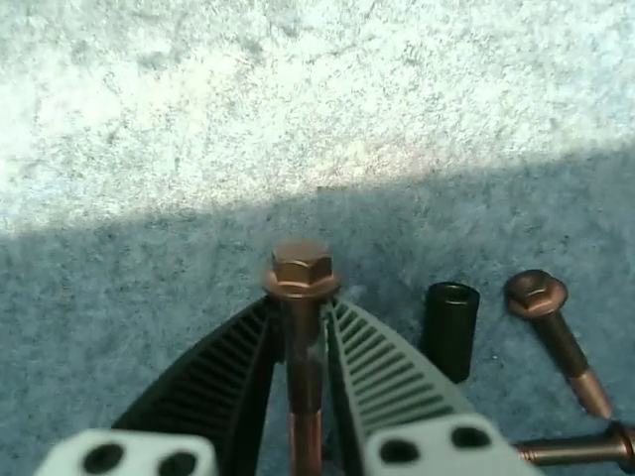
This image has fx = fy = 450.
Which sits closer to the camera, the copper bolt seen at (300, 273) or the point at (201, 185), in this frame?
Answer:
the copper bolt seen at (300, 273)
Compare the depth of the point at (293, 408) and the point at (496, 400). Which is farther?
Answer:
the point at (496, 400)
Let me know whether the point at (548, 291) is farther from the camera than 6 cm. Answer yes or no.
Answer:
yes
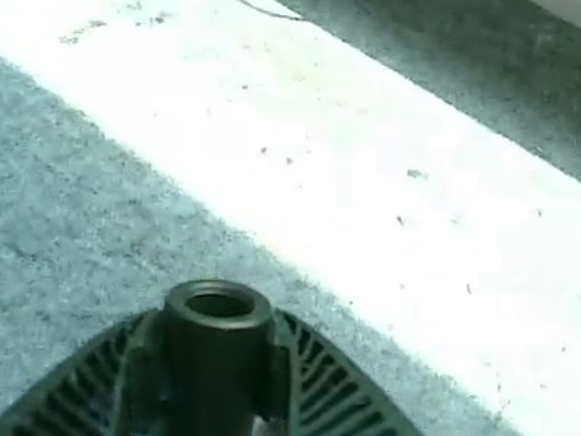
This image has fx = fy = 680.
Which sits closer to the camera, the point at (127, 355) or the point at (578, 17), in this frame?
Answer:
the point at (127, 355)
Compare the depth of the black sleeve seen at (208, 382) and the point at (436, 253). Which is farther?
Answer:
the point at (436, 253)
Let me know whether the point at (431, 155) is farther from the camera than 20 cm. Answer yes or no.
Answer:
yes
